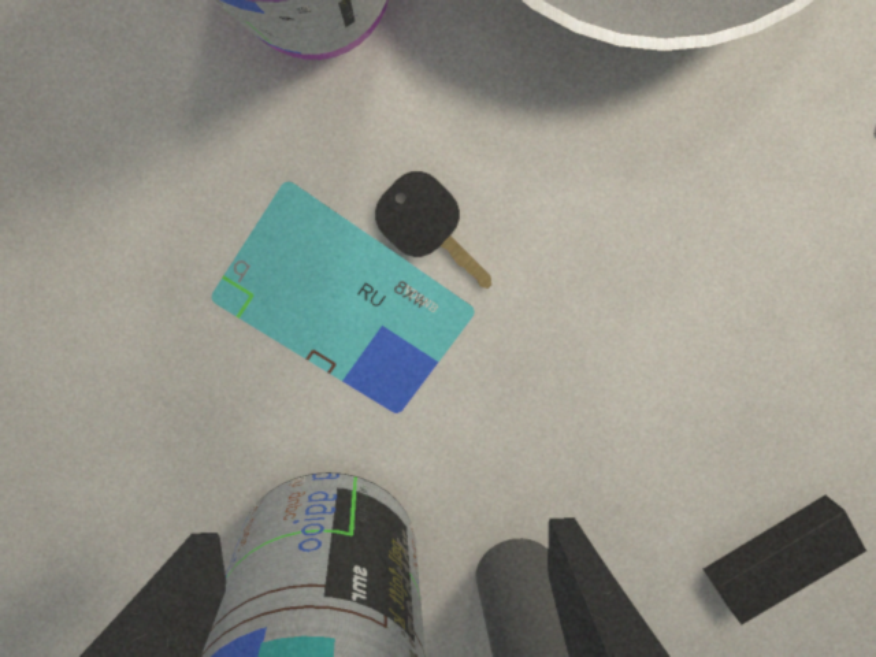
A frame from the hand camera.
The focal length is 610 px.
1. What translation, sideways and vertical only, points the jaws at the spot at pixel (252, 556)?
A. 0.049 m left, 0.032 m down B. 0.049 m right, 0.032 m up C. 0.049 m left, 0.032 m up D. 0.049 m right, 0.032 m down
A
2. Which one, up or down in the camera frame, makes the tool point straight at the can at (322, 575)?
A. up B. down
B
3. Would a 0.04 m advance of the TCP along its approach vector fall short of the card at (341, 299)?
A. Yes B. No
A
